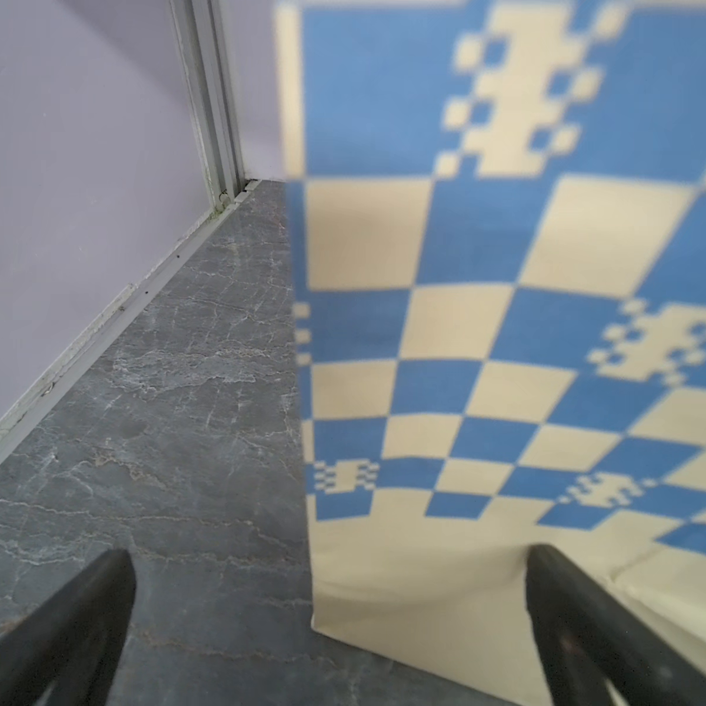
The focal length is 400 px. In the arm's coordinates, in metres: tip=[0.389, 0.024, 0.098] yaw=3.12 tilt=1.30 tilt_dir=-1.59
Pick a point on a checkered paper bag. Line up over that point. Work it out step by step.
Checkered paper bag: pixel (582, 192)
Where the gripper would land: (322, 669)
Gap right in the image ~ 0.029 m
Gap up in the image ~ 0.005 m
Image right, in the arm's axes = (cos(yaw), sin(yaw)) = (cos(3.12), sin(3.12)) = (-1.000, 0.022)
Image up, in the arm's axes = (-sin(yaw), cos(yaw)) = (-0.022, -1.000)
Move = gap right * image right + gap up * image up = 0.029 * (-1.000, 0.022) + 0.005 * (-0.022, -1.000) = (-0.029, -0.004) m
New position = tip + move = (0.389, 0.024) + (-0.029, -0.004) = (0.360, 0.020) m
Distance to move = sqrt((-0.029)**2 + (-0.004)**2) = 0.029 m
Already lined up (within 0.02 m)? 0.029 >= 0.02, so no
